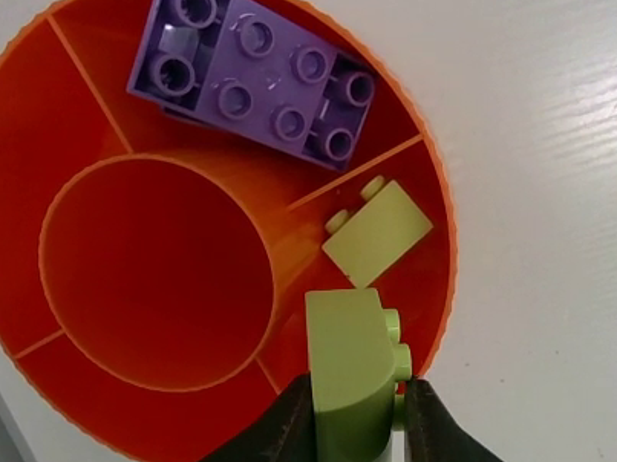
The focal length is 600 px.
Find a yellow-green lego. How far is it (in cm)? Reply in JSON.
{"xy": [378, 234], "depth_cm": 18.4}
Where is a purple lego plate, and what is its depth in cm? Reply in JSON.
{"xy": [256, 66], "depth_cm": 14.9}
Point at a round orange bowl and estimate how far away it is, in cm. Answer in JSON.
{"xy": [156, 276], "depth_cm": 19.8}
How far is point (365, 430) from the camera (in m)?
0.133
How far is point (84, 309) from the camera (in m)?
0.163
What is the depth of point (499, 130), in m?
0.241
